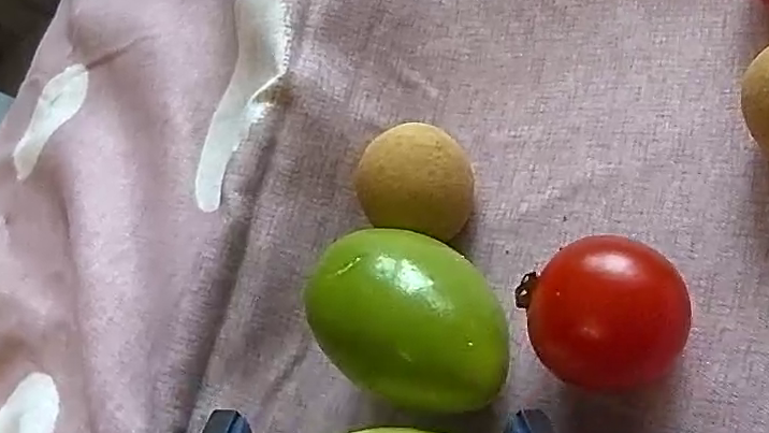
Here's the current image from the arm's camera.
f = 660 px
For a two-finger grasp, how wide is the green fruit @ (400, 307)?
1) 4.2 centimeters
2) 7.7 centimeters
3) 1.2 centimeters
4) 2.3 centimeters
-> 1)
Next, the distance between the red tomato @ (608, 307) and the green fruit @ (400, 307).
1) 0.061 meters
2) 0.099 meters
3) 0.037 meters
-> 3)
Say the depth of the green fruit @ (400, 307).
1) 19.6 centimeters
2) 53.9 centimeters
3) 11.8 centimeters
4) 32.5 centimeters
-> 3)
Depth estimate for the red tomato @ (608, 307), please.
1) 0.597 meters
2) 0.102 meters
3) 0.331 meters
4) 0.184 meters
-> 2)
